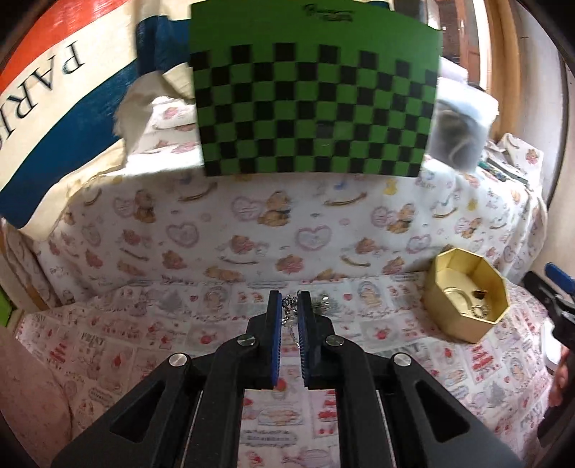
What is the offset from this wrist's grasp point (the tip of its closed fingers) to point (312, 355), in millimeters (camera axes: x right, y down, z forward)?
(10, 6, -60)

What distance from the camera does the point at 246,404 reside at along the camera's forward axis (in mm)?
142

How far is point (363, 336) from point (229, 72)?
0.245 meters

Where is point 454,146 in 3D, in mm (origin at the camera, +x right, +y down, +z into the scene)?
(191, -106, 180)

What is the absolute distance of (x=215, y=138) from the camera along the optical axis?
13.2 cm

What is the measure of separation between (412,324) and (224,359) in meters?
0.215

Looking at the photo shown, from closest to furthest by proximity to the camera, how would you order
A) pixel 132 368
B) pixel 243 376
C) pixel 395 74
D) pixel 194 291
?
pixel 243 376, pixel 395 74, pixel 132 368, pixel 194 291

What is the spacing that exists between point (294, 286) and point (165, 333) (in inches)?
6.05

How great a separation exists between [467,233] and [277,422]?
0.316m

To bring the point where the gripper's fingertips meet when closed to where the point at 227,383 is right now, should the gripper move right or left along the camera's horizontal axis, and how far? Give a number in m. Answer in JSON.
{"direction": "left", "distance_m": 0.017}

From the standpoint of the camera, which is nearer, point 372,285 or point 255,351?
point 255,351

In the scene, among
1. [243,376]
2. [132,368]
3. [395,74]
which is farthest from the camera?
[132,368]

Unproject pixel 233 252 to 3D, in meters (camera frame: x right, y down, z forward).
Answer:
(-0.054, 0.012, 0.222)

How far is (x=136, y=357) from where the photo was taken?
0.164 m

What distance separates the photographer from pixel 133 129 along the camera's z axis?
0.452 feet

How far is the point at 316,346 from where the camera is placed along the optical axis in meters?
0.075

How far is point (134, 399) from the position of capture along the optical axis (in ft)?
0.132

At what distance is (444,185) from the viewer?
0.183 m

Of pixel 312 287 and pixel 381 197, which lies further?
pixel 312 287

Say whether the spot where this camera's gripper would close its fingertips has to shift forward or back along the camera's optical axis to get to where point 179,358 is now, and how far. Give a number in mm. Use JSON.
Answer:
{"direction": "back", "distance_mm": 69}

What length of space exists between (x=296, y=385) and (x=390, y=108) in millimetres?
226

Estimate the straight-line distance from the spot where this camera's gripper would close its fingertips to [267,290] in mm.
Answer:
114

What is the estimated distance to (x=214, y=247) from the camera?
216 millimetres

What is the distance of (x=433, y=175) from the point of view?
0.582 ft

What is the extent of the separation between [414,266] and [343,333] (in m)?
0.138

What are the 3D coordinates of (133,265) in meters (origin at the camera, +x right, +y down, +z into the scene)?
(-0.193, 0.031, 0.230)

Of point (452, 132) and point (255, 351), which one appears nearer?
point (255, 351)
